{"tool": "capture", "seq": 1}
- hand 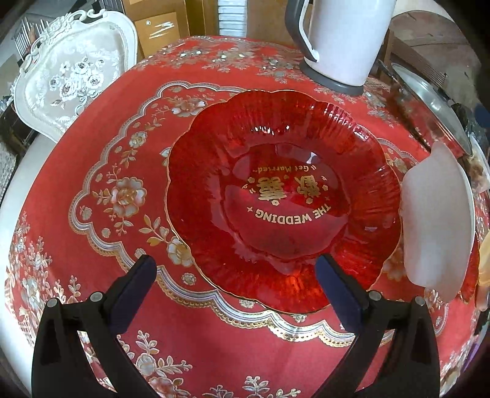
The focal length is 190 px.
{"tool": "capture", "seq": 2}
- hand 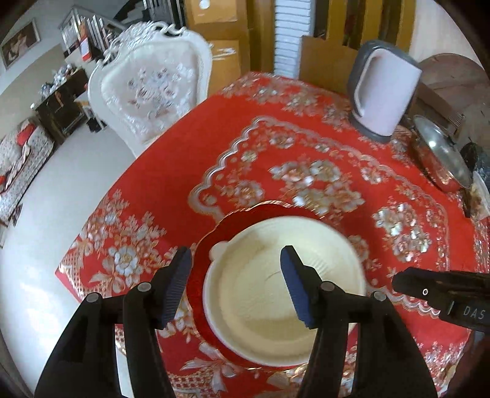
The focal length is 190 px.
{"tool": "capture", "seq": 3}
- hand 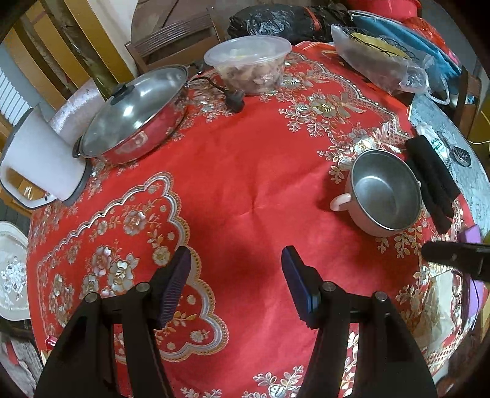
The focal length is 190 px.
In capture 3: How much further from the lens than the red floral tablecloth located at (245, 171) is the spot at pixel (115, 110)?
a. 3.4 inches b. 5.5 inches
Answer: a
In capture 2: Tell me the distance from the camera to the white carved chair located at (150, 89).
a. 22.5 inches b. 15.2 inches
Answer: a
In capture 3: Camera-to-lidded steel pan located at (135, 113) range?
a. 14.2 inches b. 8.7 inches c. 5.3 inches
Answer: a
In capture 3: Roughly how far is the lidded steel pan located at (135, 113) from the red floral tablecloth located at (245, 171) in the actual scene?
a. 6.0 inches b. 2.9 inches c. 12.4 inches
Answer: c
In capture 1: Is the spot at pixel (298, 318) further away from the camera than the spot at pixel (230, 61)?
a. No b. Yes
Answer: a
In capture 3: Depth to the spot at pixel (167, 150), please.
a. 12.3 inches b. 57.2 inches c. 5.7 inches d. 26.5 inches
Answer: a
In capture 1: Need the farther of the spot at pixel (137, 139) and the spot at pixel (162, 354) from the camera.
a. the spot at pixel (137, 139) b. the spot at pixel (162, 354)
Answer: a
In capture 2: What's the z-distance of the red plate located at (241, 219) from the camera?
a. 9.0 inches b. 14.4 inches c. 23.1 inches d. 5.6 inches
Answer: a
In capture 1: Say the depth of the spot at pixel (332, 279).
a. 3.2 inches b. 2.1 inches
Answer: a
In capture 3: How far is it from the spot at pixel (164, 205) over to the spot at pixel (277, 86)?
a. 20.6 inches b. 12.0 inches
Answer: b
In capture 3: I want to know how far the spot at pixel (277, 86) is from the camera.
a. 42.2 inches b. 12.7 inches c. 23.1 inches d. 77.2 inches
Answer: b
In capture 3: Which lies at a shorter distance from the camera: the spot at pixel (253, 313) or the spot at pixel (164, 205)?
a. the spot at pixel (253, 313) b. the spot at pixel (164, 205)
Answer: a
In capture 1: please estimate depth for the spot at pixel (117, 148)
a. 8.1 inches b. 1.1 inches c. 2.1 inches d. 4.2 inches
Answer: a
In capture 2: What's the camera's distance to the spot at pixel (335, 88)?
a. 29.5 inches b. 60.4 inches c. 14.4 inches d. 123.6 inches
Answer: a
